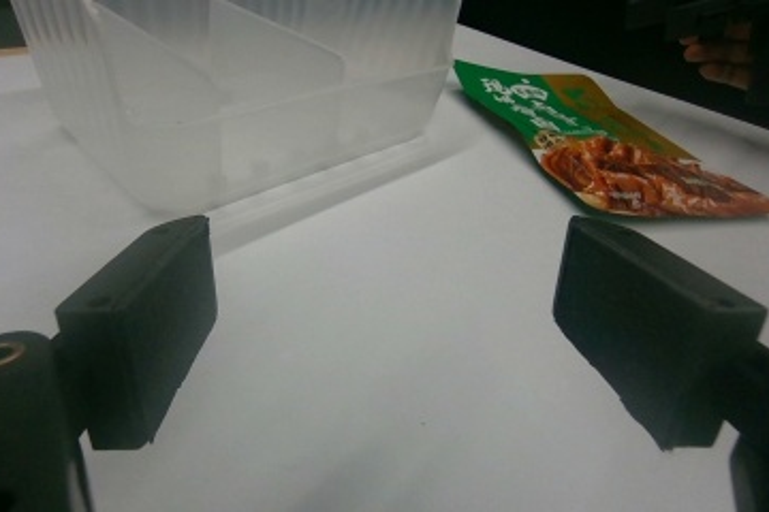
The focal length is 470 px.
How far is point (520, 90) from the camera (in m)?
0.423
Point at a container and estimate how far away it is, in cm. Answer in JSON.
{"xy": [295, 107], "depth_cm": 22.8}
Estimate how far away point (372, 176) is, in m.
0.283
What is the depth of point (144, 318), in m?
0.075
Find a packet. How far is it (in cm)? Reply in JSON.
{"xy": [624, 169], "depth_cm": 31.6}
